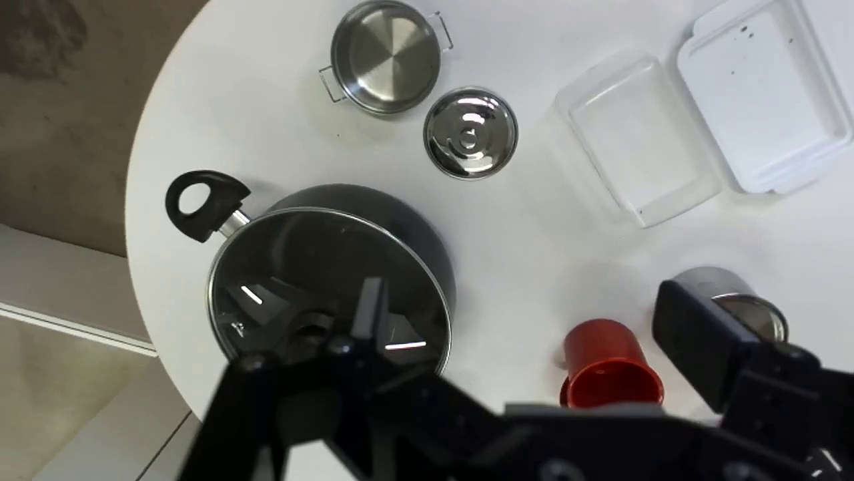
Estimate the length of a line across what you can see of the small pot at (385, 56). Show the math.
Real size ≈ 10.3 cm
Edges: (331, 41), (438, 72)
Apparent size = √((438 - 331)² + (72 - 41)²) = 111 px
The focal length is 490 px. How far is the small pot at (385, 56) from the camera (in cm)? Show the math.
Distance = focal length · real size / apparent size = 490 · 10.3 / 111 = 45.5 cm
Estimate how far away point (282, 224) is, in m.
0.543
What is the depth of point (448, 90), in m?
0.481
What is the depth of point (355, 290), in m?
0.585
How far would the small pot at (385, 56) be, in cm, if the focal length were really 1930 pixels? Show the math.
Distance = focal length · real size / apparent size = 1930 · 10.3 / 111 = 179.1 cm
